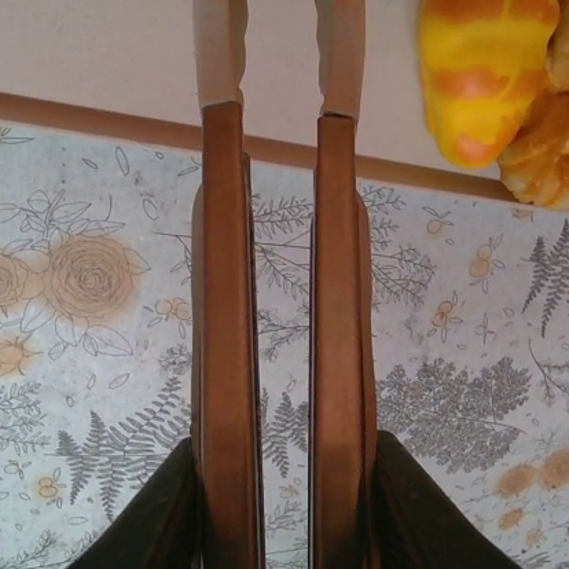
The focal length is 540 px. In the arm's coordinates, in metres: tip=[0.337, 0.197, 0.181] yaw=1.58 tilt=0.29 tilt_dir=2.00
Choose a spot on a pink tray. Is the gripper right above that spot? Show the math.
Pink tray: at (36, 29)
Going straight down, the gripper lands at: (282, 460)
Error right in the image ≈ -0.049 m
Error up in the image ≈ 0.086 m
Image right, in the arm's axes = (cos(yaw), sin(yaw)) = (cos(1.58), sin(1.58)) = (-0.009, 1.000)
Image up, in the arm's axes = (-sin(yaw), cos(yaw)) = (-1.000, -0.009)
Move = error right · image right + error up · image up = -0.049 · (-0.009, 1.000) + 0.086 · (-1.000, -0.009) = (-0.086, -0.050) m
Target = tip + move = (0.337, 0.197) + (-0.086, -0.050) = (0.251, 0.147) m
Distance to move = √((-0.086)² + (-0.050)²) = 0.099 m
Lined up (within 0.02 m)? 0.099 ≥ 0.02, so no
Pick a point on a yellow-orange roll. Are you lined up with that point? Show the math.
Yellow-orange roll: at (489, 43)
Going straight down, the gripper lands at: (282, 460)
Error right in the image ≈ 0.130 m
Error up in the image ≈ 0.079 m
Image right, in the arm's axes = (cos(yaw), sin(yaw)) = (cos(1.58), sin(1.58)) = (-0.009, 1.000)
Image up, in the arm's axes = (-sin(yaw), cos(yaw)) = (-1.000, -0.009)
Move = error right · image right + error up · image up = 0.130 · (-0.009, 1.000) + 0.079 · (-1.000, -0.009) = (-0.080, 0.129) m
Target = tip + move = (0.337, 0.197) + (-0.080, 0.129) = (0.257, 0.326) m
Distance to move = √((-0.080)² + 0.129²) = 0.152 m
Lined up (within 0.02 m)? 0.152 ≥ 0.02, so no
